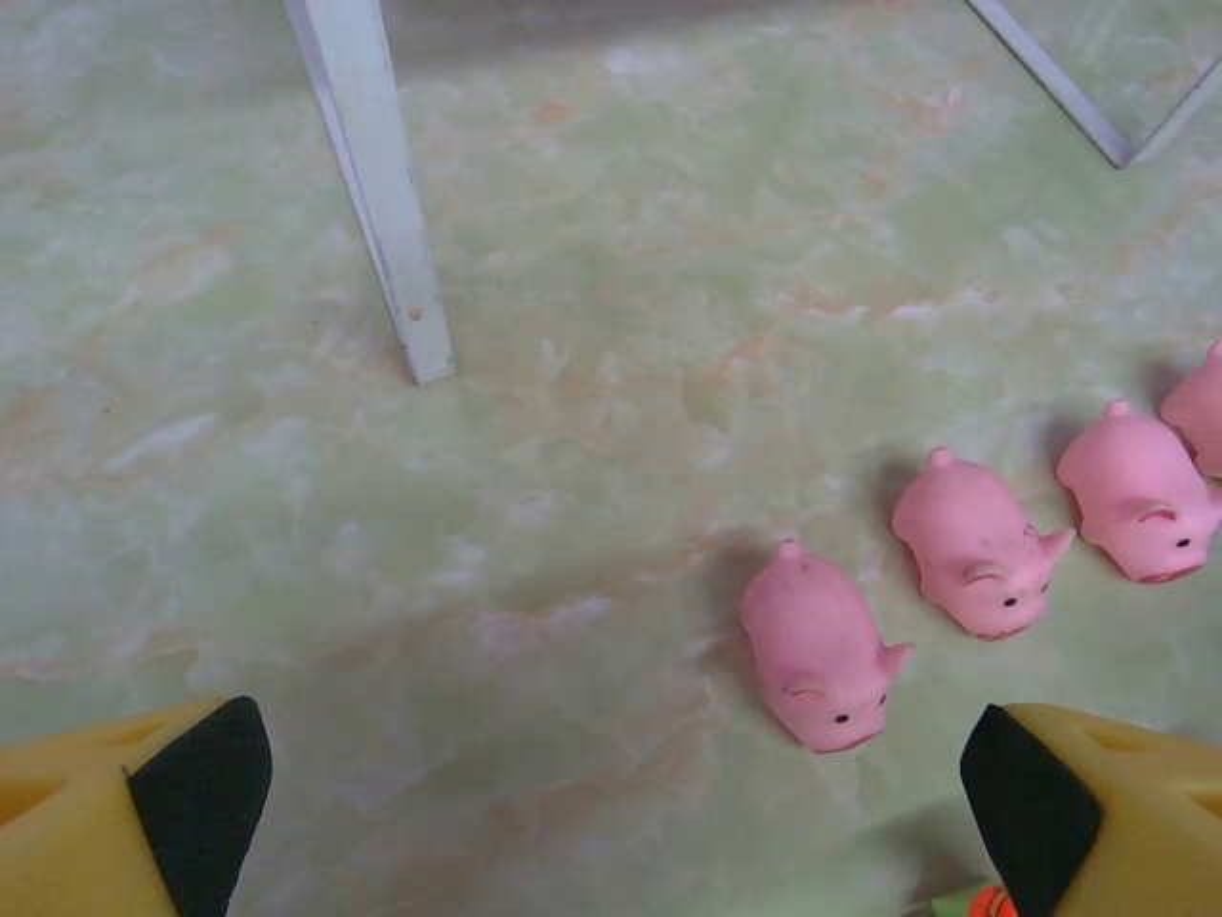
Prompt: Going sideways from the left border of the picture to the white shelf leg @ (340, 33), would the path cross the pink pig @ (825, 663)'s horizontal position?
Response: no

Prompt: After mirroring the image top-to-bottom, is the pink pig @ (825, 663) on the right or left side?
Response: right

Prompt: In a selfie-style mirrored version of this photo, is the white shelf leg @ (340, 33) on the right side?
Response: yes

